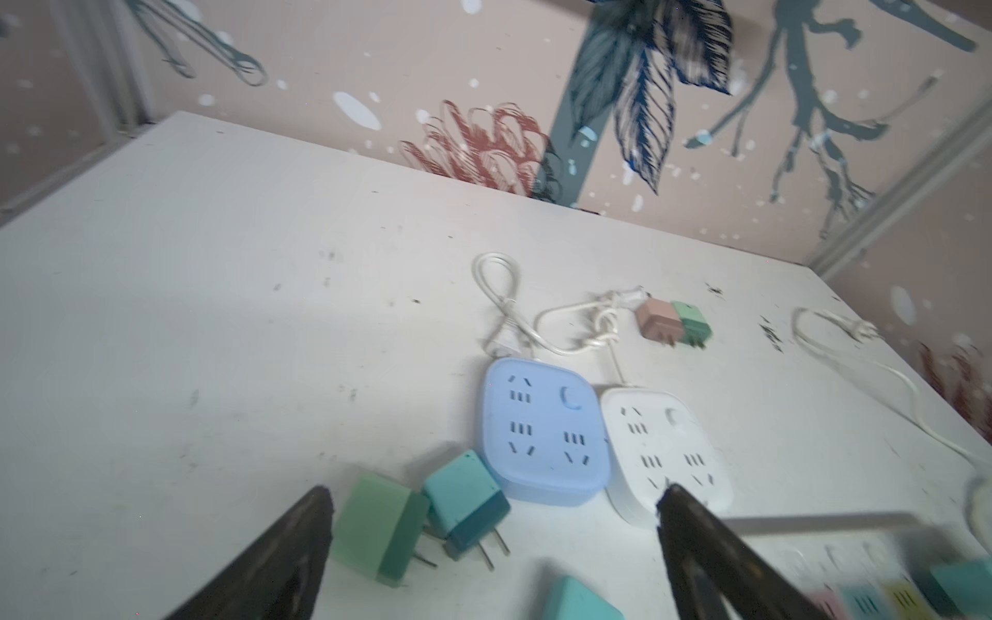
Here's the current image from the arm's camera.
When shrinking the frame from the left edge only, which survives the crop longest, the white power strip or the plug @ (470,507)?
the white power strip
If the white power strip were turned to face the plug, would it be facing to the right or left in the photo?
left
